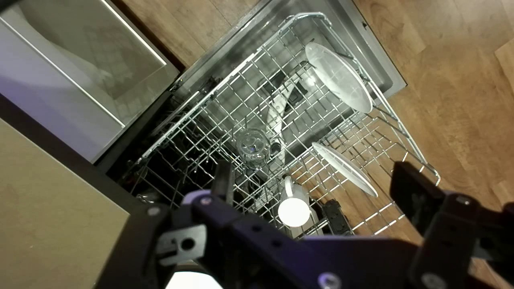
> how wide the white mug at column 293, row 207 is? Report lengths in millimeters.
Roughly 74 millimeters
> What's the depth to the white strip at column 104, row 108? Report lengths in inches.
Roughly 27.3 inches
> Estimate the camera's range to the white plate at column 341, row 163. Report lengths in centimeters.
Roughly 71.4 centimeters
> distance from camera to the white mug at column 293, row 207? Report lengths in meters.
Roughly 0.770 meters
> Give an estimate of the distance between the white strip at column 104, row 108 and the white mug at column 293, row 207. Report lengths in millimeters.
Roughly 523 millimeters
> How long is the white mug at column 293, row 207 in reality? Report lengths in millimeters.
Roughly 118 millimeters
